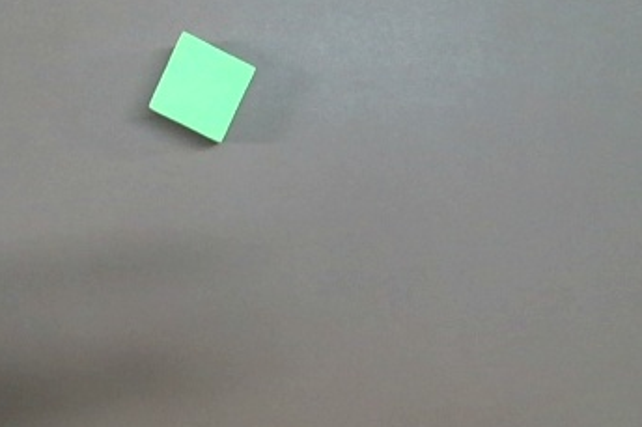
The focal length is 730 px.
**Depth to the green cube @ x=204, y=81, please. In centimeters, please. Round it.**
53

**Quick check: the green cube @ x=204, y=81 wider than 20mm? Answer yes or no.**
Yes

